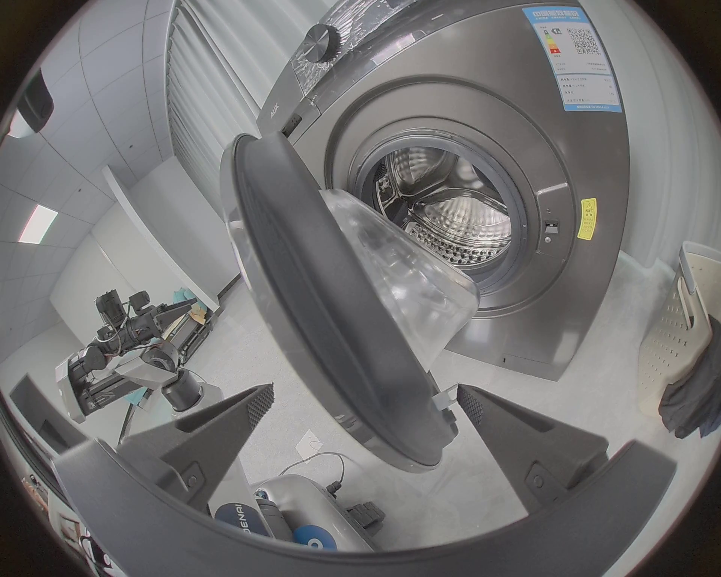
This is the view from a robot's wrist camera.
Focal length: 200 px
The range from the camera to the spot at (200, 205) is 237.2 centimeters.
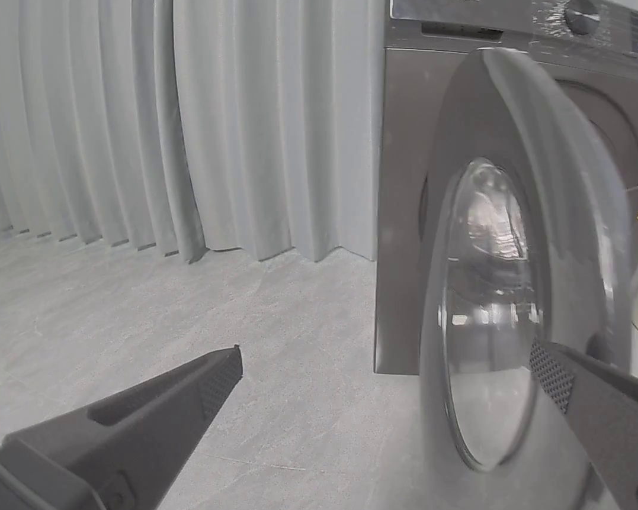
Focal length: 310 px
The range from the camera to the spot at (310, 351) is 84.4 centimeters.
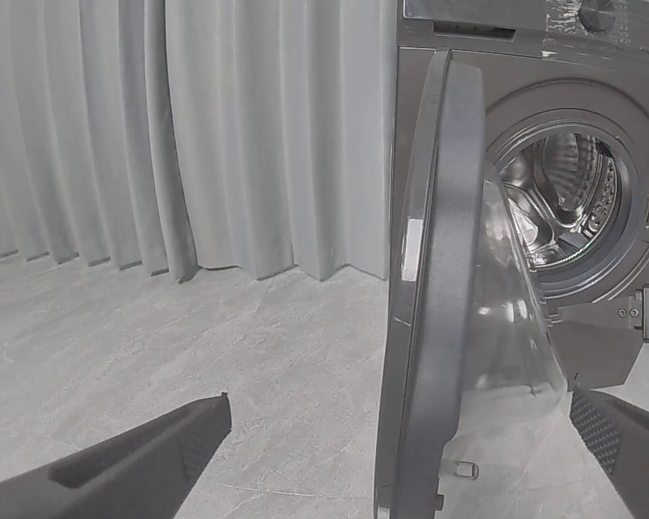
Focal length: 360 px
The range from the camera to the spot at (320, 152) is 106.2 centimeters.
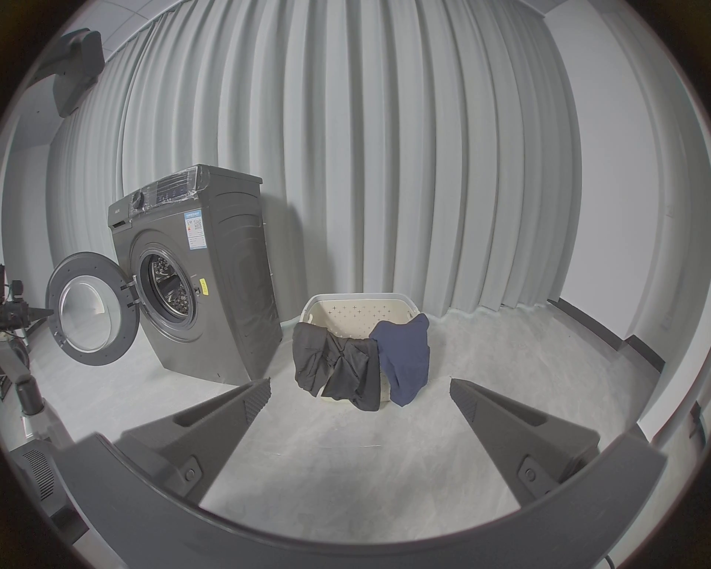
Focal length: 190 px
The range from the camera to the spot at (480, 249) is 104.4 centimeters.
